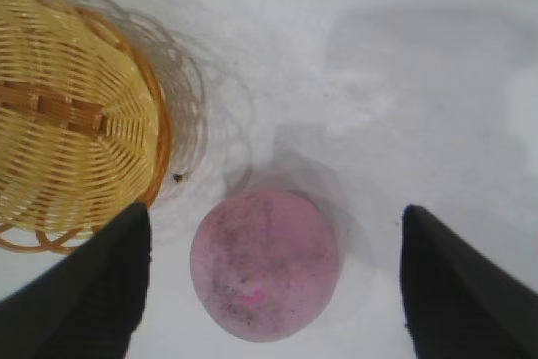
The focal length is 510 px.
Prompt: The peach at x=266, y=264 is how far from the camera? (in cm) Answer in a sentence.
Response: Measured from the camera, the peach at x=266, y=264 is 19.7 centimeters away.

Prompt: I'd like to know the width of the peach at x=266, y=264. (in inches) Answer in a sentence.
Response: The width across the peach at x=266, y=264 works out to 2.5 inches.

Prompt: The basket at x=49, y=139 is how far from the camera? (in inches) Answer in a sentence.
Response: The distance between the lens and the basket at x=49, y=139 is 10.3 inches.

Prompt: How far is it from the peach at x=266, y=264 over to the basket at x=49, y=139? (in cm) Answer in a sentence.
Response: The straight-line distance between the peach at x=266, y=264 and the basket at x=49, y=139 is 13.6 centimeters.

